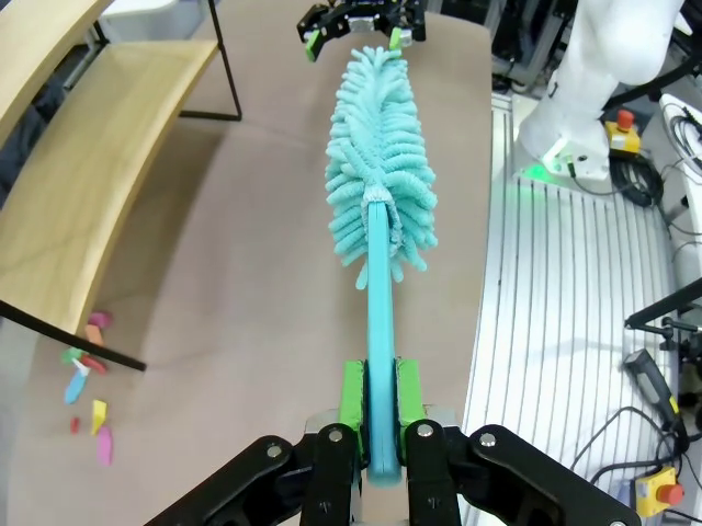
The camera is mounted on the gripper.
Looking at the duster seen at (378, 164) and pixel (616, 413), the camera sits closer to the duster seen at (378, 164).
Along the optical axis, pixel (661, 197) is offset behind pixel (14, 246) by 41.6 centimetres.
Between pixel (527, 319) and pixel (520, 147), the one lying at greater depth is pixel (520, 147).
A string stretched from the duster seen at (378, 164) to pixel (616, 413) would measure 66.0 centimetres.
From where the picture was taken, pixel (142, 212) is about 52.6 centimetres away.
Pixel (309, 263) appears at a camera distance of 50.7 centimetres.
The estimated distance from pixel (14, 246) to pixel (527, 319) is 75.1 centimetres.
